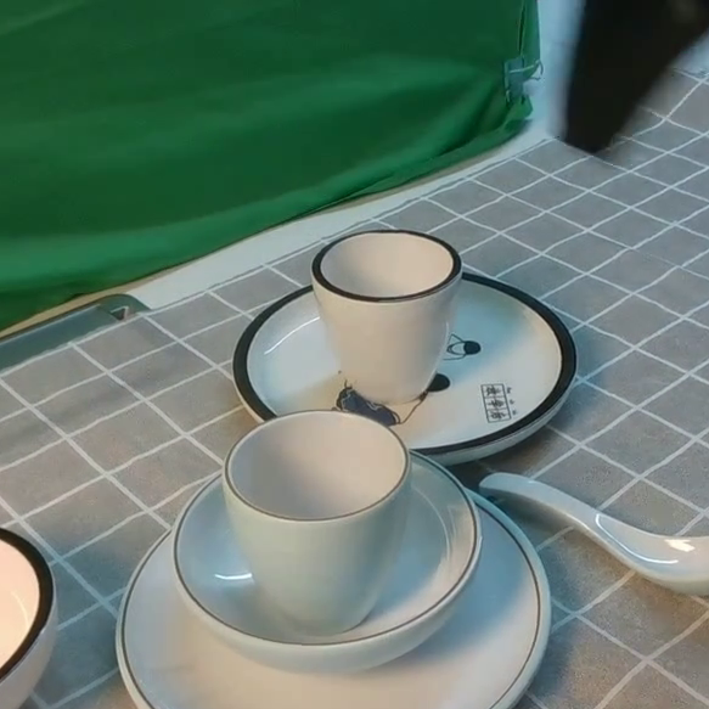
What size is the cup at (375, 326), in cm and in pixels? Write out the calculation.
Physical size ≈ 9.1 cm
Endpoints: (363, 396), (393, 230)
Size in the image = √((393 − 363)² + (396 − 230)²) = 169 px
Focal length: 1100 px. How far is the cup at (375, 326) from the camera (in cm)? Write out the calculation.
Distance = focal length × physical size / size in the image = 1100 × 9.1 / 169 = 59.2 cm
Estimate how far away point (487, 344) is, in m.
0.650
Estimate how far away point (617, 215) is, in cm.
79.3
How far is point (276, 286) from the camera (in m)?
0.715
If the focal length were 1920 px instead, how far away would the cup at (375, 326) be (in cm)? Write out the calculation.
Distance = focal length × physical size / size in the image = 1920 × 9.1 / 169 = 103.4 cm
